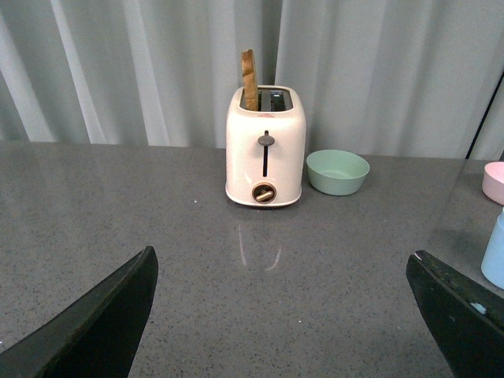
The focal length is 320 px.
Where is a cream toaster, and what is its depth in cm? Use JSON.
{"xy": [264, 139], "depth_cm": 45.5}
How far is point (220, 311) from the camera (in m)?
0.37
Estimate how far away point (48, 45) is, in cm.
67.3
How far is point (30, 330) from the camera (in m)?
0.35
